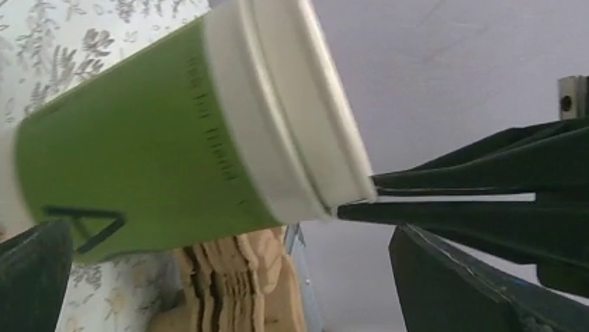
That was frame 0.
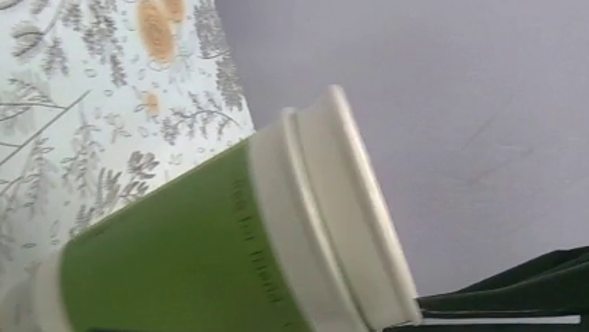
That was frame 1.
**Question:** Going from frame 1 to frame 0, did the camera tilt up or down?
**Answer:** down

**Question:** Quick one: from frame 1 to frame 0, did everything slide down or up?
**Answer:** up

